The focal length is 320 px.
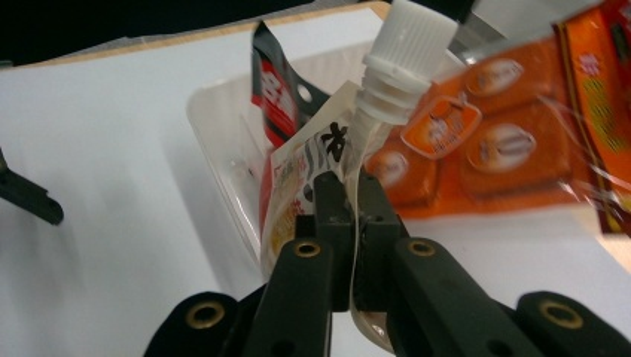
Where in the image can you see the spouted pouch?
(313, 174)

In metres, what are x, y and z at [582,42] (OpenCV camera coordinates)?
(0.171, -0.087, 0.205)

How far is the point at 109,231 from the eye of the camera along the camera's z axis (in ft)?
0.86

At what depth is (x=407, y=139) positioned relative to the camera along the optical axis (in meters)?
0.26

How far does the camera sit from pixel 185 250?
10.30 inches

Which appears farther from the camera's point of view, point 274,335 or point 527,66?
point 527,66

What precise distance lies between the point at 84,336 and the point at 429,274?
0.26 metres

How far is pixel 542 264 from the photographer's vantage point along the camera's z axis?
0.963ft

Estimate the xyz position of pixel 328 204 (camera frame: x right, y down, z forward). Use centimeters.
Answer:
(0.4, 0.7, 8.8)

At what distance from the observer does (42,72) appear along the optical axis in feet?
1.12

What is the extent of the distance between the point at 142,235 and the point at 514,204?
271 mm

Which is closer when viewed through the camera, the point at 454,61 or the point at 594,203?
the point at 594,203

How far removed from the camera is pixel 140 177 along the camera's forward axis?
0.29m

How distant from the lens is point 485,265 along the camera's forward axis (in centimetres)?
28.6

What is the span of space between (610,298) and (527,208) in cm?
19.3

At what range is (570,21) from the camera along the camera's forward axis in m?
0.21

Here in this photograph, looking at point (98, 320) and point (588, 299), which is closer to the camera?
point (98, 320)

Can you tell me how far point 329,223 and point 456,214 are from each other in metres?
0.16
